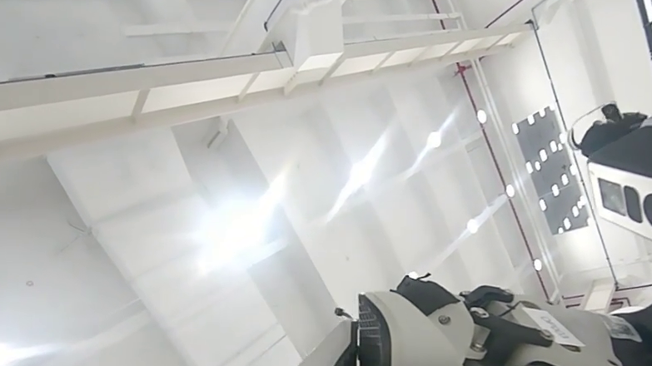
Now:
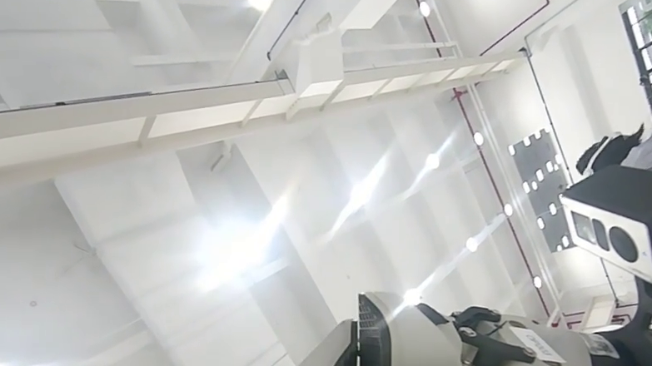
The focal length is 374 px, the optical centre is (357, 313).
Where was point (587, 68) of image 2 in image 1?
[596, 42]
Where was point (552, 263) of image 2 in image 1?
[553, 245]
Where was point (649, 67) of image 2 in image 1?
out of view
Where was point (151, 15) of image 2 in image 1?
out of view
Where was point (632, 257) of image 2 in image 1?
out of view
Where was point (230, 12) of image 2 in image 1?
out of view
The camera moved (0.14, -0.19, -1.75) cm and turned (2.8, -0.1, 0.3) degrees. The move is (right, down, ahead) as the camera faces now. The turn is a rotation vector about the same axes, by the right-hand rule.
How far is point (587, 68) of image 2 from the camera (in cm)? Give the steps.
Same point in image 1: (596, 42)
Lens distortion: small
With the camera's turn undone = (596, 42) rotated by (-2.8, 0.1, -0.3) degrees = (588, 67)
Shift in x = 588 − 587 = 1 px, too small to triangulate
Depth ≈ 543.9 cm
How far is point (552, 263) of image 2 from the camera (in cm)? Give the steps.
Same point in image 1: (553, 245)
Lens distortion: small
With the camera's turn undone = (553, 245) rotated by (-2.8, 0.1, -0.3) degrees = (552, 263)
Shift in x = 552 − 552 = 0 px, too small to triangulate
Depth ≈ 686.8 cm
